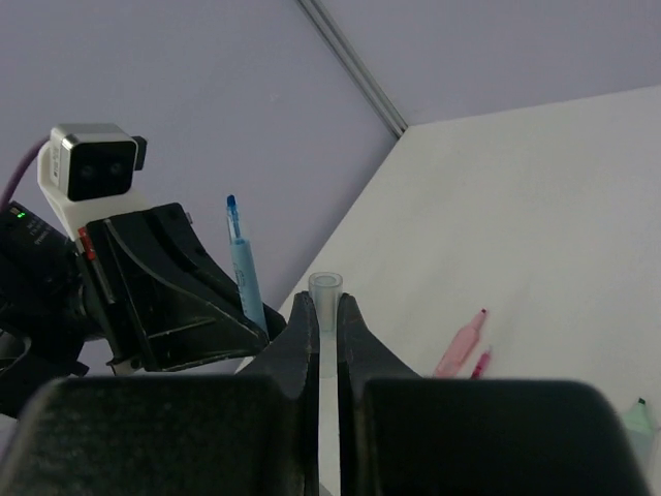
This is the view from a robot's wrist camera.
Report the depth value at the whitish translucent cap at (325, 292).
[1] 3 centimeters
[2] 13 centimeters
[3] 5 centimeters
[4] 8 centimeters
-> 2
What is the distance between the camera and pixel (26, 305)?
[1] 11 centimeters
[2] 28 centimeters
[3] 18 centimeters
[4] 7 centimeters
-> 2
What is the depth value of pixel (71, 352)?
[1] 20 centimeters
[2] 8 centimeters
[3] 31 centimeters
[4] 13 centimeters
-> 3
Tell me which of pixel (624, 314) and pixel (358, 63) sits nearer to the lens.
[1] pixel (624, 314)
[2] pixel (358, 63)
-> 1
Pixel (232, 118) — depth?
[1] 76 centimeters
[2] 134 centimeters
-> 1
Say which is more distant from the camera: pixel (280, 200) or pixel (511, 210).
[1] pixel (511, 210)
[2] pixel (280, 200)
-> 2
